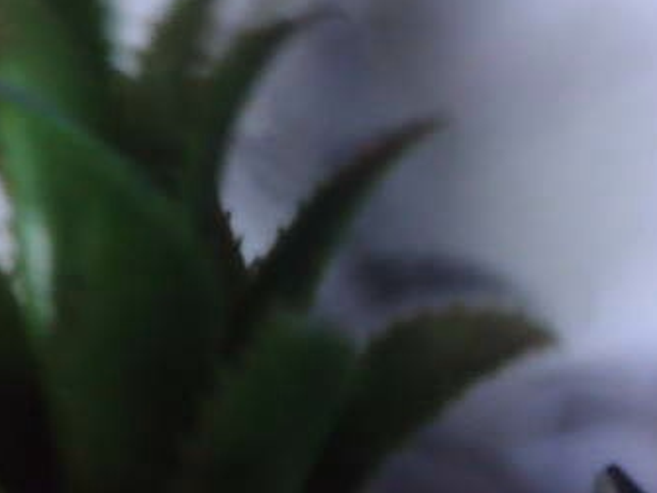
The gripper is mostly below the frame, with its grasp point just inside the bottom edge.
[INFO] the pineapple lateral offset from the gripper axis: 0.011 meters left
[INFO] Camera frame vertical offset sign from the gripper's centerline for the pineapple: up
